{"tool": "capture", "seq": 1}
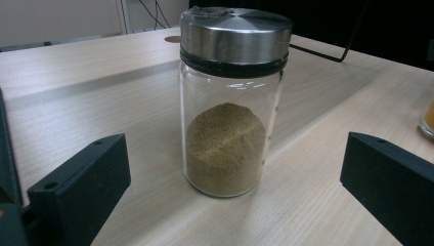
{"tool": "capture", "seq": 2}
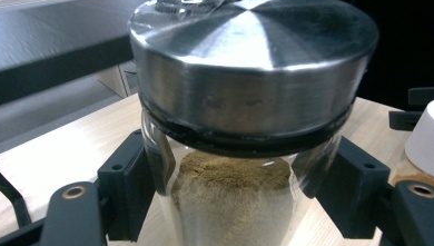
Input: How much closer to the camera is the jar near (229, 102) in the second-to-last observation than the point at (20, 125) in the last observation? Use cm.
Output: 142.5
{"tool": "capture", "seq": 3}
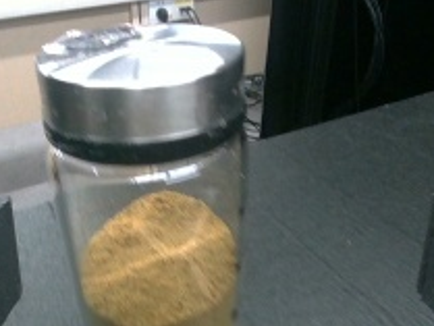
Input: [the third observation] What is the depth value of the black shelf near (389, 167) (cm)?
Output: 30.4
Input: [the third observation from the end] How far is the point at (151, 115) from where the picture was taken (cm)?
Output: 23.8
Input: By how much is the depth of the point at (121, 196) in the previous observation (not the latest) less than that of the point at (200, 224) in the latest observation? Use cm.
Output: 6.1
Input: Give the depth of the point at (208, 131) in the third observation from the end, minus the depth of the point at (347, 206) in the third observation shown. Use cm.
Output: -13.0
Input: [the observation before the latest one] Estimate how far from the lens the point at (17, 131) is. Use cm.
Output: 148.8
